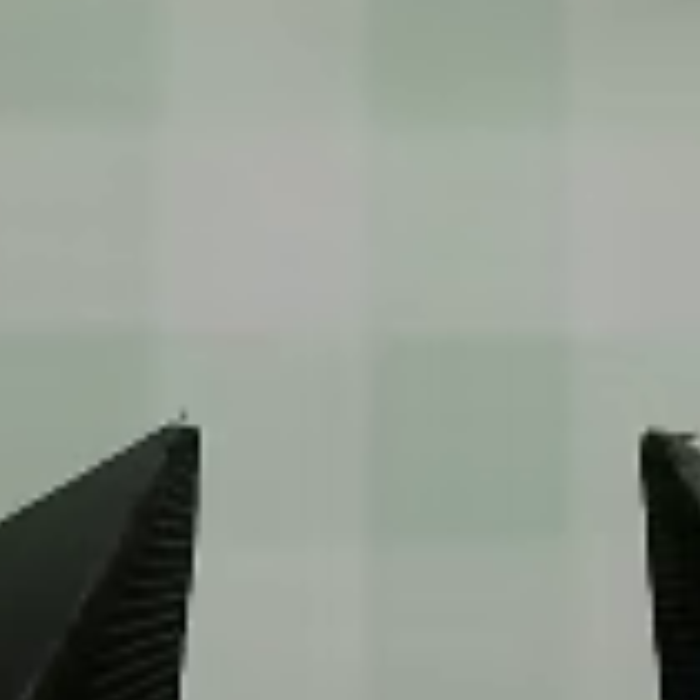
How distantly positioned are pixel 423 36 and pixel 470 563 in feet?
0.327

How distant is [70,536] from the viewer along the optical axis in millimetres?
97

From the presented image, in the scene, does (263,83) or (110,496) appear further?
(263,83)

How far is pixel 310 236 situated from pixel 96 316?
0.041 m

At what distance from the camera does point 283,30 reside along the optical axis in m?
0.299

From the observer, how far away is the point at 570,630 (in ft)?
0.991

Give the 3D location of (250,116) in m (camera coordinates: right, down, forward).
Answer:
(-0.019, -0.043, 0.297)

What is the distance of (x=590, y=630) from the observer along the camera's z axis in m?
0.303

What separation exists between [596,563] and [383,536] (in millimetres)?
41

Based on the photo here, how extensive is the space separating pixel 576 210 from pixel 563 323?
2.2 cm

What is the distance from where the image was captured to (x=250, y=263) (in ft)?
0.971

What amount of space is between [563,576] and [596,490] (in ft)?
0.057

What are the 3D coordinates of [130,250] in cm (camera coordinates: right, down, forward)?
(-4.0, -1.8, 29.3)

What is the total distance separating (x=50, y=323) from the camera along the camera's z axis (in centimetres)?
29.0

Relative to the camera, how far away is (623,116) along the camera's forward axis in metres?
0.308

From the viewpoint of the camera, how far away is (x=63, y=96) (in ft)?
0.959

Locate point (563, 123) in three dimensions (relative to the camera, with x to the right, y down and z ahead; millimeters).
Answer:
(41, -44, 306)

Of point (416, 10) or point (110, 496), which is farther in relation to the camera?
point (416, 10)

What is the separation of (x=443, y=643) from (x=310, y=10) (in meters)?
0.121

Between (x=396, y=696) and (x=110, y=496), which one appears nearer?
(x=110, y=496)

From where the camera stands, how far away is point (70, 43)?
0.961ft
